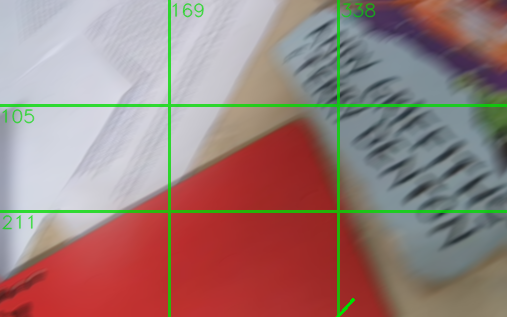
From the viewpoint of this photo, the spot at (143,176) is two hundred forty-eight millimetres away.
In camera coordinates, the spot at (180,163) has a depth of two hundred forty millimetres.
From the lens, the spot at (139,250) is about two hundred twenty-three millimetres away.
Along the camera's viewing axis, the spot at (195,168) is two hundred thirty-six millimetres out.
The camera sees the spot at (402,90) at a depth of one hundred seventy-one millimetres.
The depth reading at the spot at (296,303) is one hundred eighty-nine millimetres.
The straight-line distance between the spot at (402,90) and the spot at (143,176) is one hundred fifty-six millimetres.
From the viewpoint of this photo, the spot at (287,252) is one hundred ninety-six millimetres away.
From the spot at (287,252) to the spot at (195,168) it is seventy-five millimetres.
